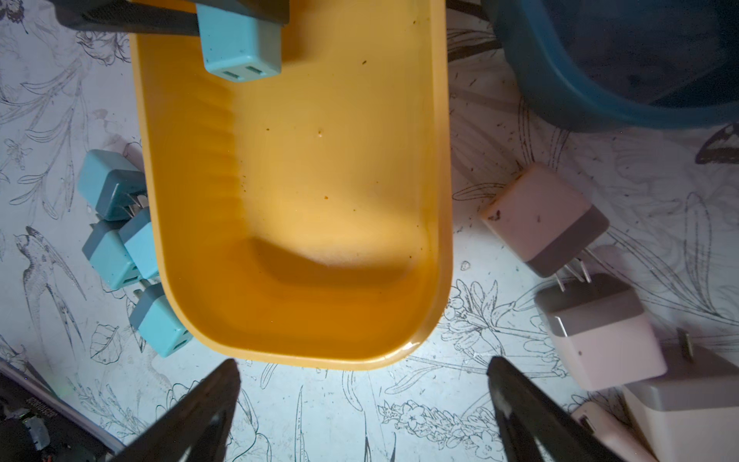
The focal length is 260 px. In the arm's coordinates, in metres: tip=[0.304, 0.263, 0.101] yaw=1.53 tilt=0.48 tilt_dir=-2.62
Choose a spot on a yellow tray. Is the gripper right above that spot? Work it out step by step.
Yellow tray: at (298, 166)
Spot straight below the gripper: (383, 334)
Gap right in the image: about -0.077 m
Gap up in the image: about 0.086 m
Image right, in the arm's axes = (cos(yaw), sin(yaw)) = (cos(1.53), sin(1.53)) = (0.041, 0.999)
Image up, in the arm's axes = (-sin(yaw), cos(yaw)) = (-0.999, 0.041)
Move = gap right * image right + gap up * image up = -0.077 * (0.041, 0.999) + 0.086 * (-0.999, 0.041) = (-0.089, -0.073) m
Target = tip + move = (0.304, 0.263) + (-0.089, -0.073) = (0.215, 0.190) m
Distance to move = sqrt((-0.089)^2 + (-0.073)^2) = 0.115 m
Lined up (within 0.02 m)? 0.115 >= 0.02, so no
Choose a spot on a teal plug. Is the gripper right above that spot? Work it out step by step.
Teal plug: at (239, 41)
Spot straight below the gripper: (383, 334)
Gap right in the image: about -0.079 m
Gap up in the image: about 0.139 m
Image right, in the arm's axes = (cos(yaw), sin(yaw)) = (cos(1.53), sin(1.53)) = (0.041, 0.999)
Image up, in the arm's axes = (-sin(yaw), cos(yaw)) = (-0.999, 0.041)
Move = gap right * image right + gap up * image up = -0.079 * (0.041, 0.999) + 0.139 * (-0.999, 0.041) = (-0.142, -0.073) m
Target = tip + move = (0.304, 0.263) + (-0.142, -0.073) = (0.162, 0.190) m
Distance to move = sqrt((-0.142)^2 + (-0.073)^2) = 0.160 m
Lined up (within 0.02 m)? 0.160 >= 0.02, so no
